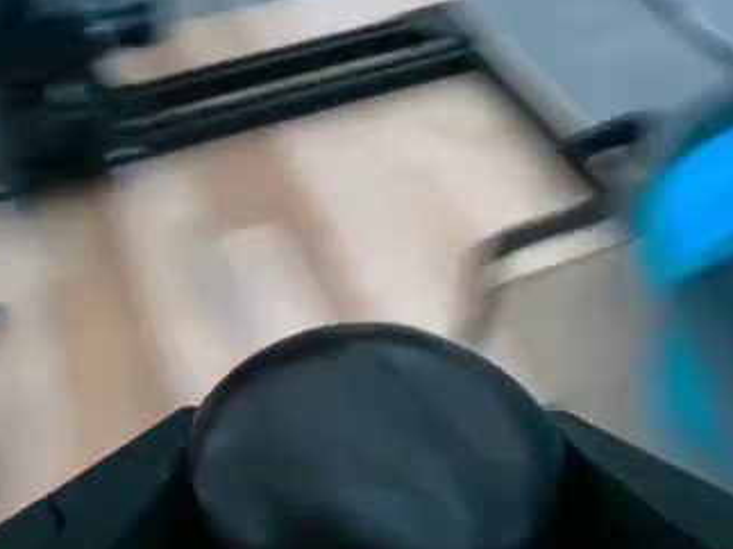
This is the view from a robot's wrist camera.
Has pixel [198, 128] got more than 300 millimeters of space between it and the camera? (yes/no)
Yes.
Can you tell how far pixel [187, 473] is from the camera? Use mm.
86
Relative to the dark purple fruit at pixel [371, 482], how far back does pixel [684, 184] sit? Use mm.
208
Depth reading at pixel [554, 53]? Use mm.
2165
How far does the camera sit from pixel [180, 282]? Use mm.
508
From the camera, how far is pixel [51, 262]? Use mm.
516
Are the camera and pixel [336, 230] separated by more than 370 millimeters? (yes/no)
Yes.
